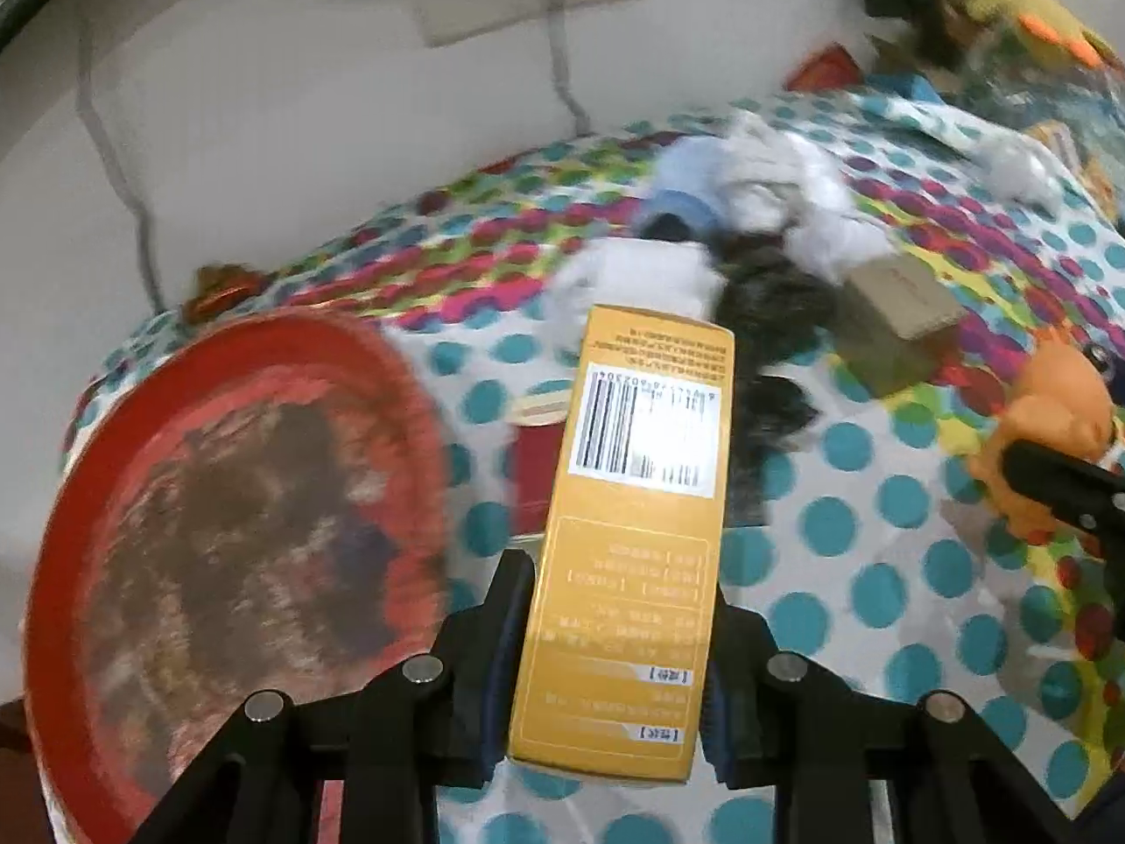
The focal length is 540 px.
### From where the camera sits, is the yellow box at <615, 658> farther or closer than the toy at <1062, 405>?
closer

### The yellow box at <615, 658> narrower than 10 mm? Yes or no?
no

### in the frame, does the red round tray at <245, 531> sit left or right of the toy at <1062, 405>?
left

### In relation to the yellow box at <615, 658>, is the toy at <1062, 405> right or left in the image?
right

### which direction in depth does the red round tray at <245, 531> travel to get to the yellow box at <615, 658>: farther from the camera or closer to it?
closer

### To land on the yellow box at <615, 658>, should the toy at <1062, 405> move up or down on screen?
down

